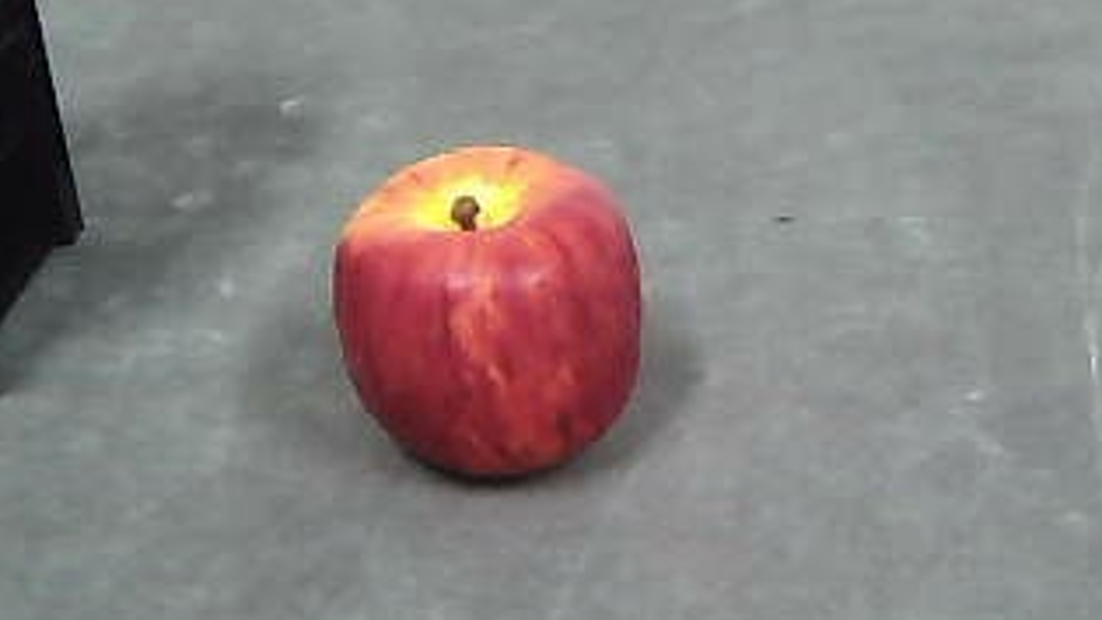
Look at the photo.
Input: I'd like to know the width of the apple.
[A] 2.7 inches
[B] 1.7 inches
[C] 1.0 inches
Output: A
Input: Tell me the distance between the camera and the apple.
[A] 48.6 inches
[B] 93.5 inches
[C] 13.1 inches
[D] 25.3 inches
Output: C
